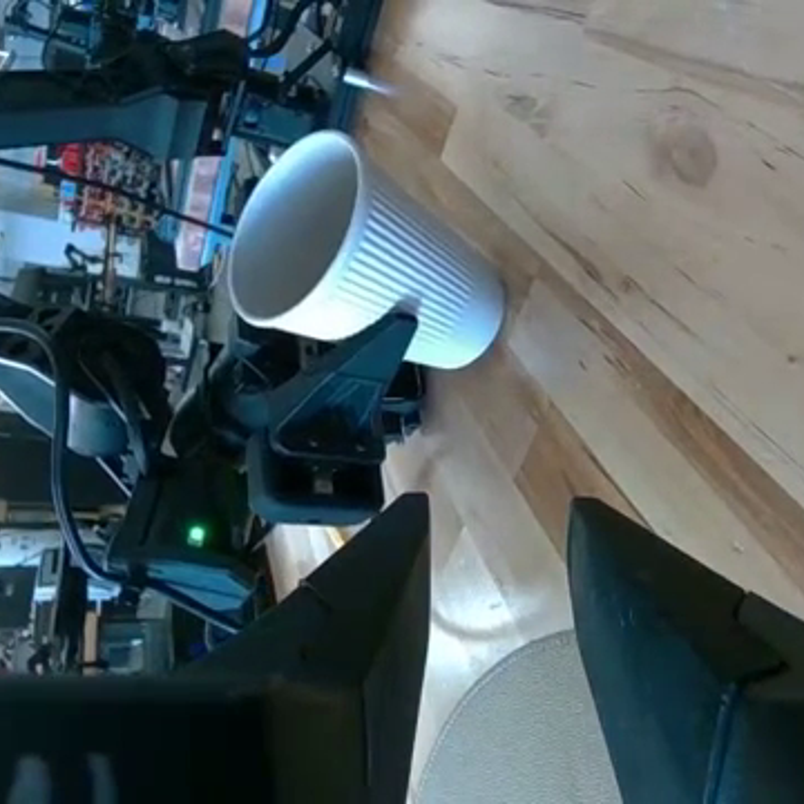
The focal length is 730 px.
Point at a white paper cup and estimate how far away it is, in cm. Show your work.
Pixel: (329, 219)
Opposite edges: (255, 191), (451, 368)
Size in pixels = √((451 − 255)² + (368 − 191)²) = 264 px
Real size ≈ 12.2 cm
Depth = focal length × real size / size in pixels = 730 × 12.2 / 264 = 33.7 cm
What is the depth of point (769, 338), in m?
0.221
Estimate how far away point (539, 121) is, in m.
0.350
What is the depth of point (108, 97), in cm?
50.5
